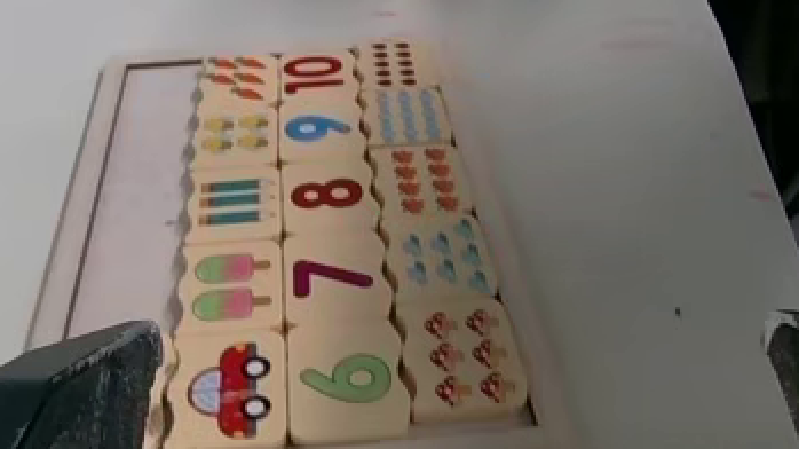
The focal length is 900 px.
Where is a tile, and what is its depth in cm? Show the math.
Position in the image: (346, 392)
Edges: (292, 386), (401, 380)
Size in pixels = √((401 − 292)² + (386 − 380)²) = 109 px
Physical size ≈ 2.6 cm
Depth = focal length × physical size / size in pixels = 900 × 2.6 / 109 = 21.5 cm
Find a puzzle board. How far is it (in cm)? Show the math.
Position in the image: (291, 209)
Edges: (41, 290), (510, 243)
Size in pixels = √((510 − 41)² + (290 − 243)²) = 471 px
Physical size ≈ 12.9 cm
Depth = focal length × physical size / size in pixels = 900 × 12.9 / 471 = 24.6 cm
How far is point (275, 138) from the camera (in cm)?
29.0
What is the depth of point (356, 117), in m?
0.300
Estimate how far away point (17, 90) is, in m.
0.323
